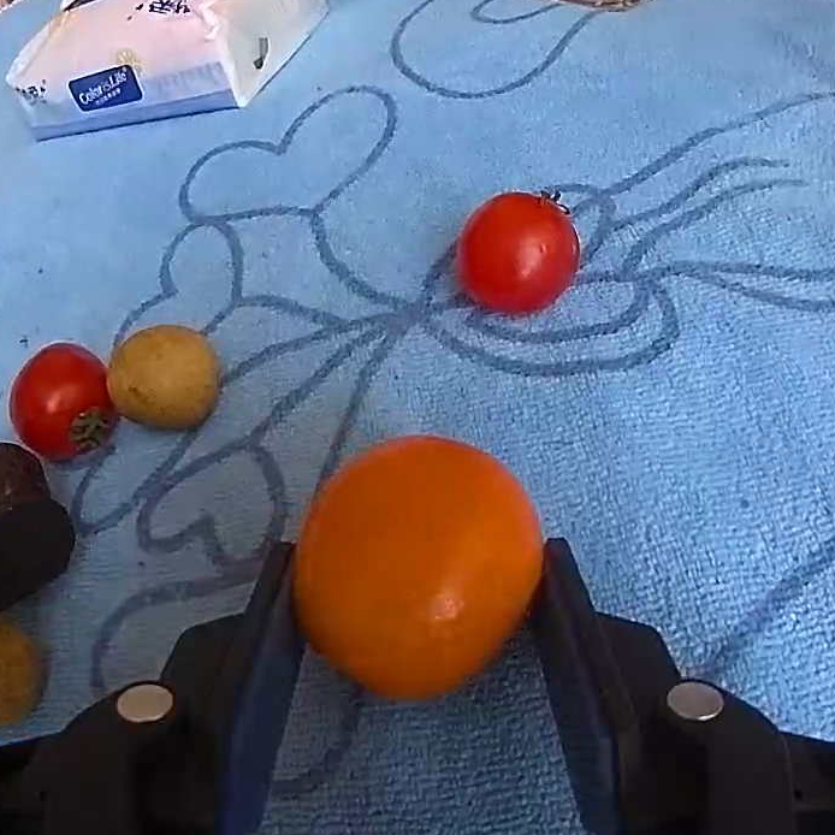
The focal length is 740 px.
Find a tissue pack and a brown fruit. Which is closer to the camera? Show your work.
Tissue pack: at (195, 31), depth ≈ 24.3 cm
Brown fruit: at (161, 379), depth ≈ 16.0 cm
Comparison: 16.0 < 24.3
Closer to the camera: brown fruit
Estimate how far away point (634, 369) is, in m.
0.15
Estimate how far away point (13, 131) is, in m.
0.33
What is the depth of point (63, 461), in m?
0.17
